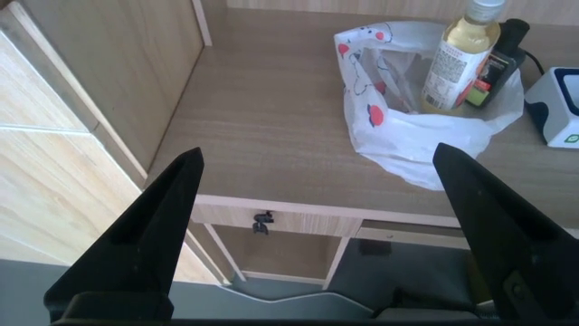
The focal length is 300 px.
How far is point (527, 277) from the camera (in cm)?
7.8
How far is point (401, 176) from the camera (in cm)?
41.2
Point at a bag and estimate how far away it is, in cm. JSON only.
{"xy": [384, 50], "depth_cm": 48.6}
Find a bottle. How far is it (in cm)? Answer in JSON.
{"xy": [471, 34], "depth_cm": 37.2}
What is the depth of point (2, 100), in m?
0.28
